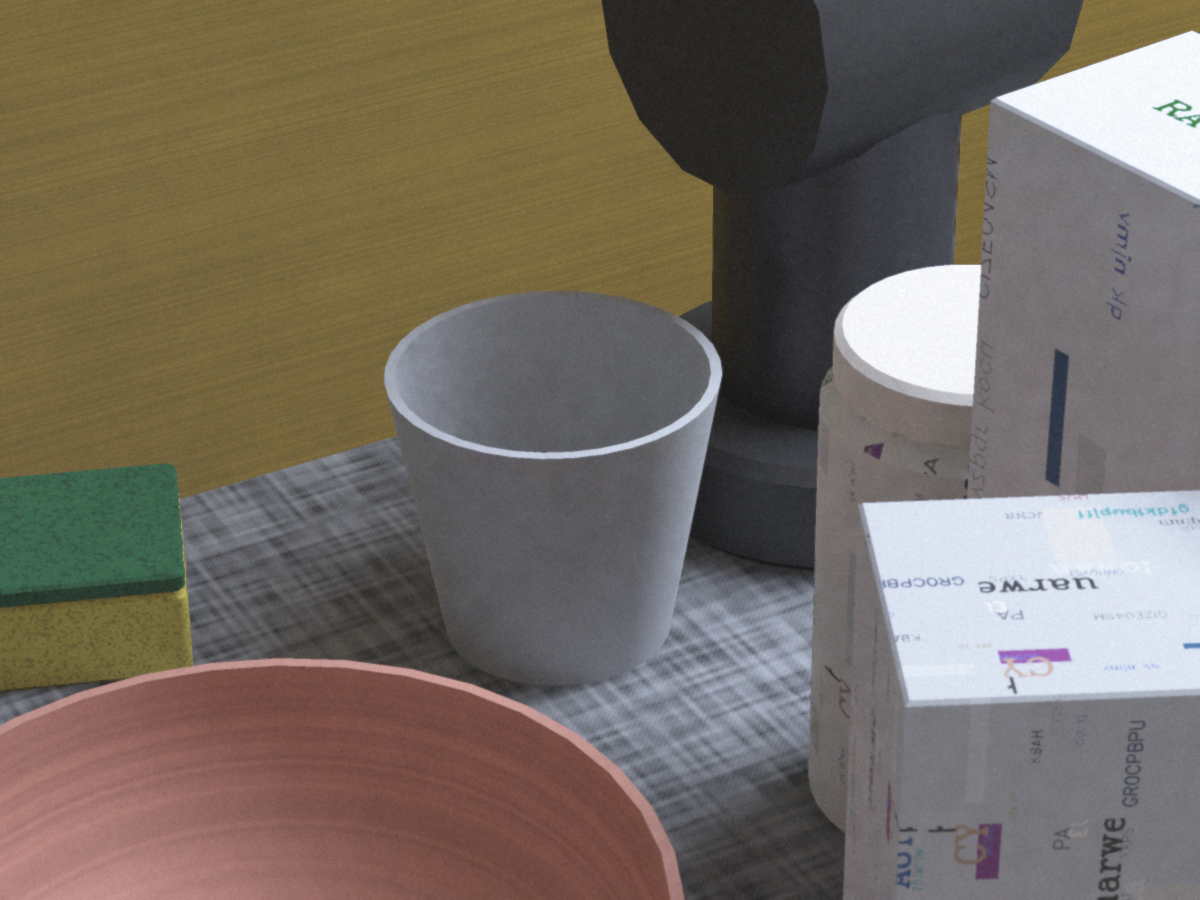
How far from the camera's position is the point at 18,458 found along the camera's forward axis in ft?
3.88

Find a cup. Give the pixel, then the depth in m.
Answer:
(556, 523), 0.825 m

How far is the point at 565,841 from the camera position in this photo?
733mm

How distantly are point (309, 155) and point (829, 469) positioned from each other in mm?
477

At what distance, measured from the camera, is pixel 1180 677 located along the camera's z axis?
0.54 meters

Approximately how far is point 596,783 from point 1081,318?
0.537 ft

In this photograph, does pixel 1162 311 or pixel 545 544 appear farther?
pixel 545 544

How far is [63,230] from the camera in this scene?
1.15 m

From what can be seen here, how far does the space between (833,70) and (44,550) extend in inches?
9.98

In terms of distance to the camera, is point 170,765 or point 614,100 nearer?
point 170,765

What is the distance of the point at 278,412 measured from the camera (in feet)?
4.04

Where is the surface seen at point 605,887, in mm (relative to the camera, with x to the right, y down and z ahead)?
(1, 101, 720)

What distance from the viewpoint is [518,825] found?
29.29 inches

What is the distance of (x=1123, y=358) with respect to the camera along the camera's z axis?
639 mm

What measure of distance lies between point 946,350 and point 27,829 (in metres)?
0.25

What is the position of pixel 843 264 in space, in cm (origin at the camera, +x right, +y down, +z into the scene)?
(6.9, -5.3, 88.4)

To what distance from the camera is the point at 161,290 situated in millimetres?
1180

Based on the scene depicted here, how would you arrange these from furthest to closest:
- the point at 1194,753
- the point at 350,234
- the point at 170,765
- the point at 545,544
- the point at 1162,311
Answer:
1. the point at 350,234
2. the point at 545,544
3. the point at 170,765
4. the point at 1162,311
5. the point at 1194,753
